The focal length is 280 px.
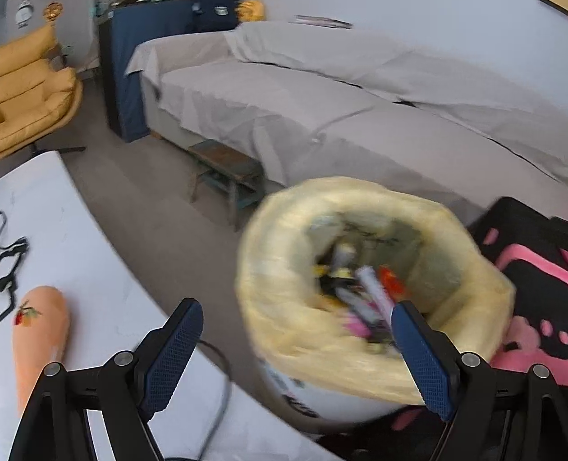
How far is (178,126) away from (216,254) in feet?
2.459

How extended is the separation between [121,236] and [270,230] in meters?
0.947

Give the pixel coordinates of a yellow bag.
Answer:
(467, 290)

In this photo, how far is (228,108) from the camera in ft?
3.051

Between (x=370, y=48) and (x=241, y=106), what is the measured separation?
0.696 m

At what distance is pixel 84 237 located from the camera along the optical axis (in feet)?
1.264

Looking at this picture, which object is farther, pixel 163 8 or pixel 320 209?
pixel 163 8

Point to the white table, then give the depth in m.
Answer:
(66, 246), 0.367 m

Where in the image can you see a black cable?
(218, 422)

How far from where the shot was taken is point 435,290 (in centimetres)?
27.1

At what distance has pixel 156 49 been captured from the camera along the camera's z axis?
3.703ft

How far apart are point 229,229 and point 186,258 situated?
0.640ft

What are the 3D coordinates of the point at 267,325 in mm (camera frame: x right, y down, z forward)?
(-11, 64, 178)

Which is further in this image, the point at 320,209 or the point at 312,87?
the point at 312,87

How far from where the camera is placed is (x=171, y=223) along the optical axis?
1018 mm

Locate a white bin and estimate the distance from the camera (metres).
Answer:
[308, 398], 0.224 metres

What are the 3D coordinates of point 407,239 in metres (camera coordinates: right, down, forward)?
(0.146, 0.011, 0.307)

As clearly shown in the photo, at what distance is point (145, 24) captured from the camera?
1145 mm

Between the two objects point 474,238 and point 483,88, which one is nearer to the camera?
point 474,238

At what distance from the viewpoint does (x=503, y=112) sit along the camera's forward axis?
766 mm

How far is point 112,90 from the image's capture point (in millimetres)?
1326
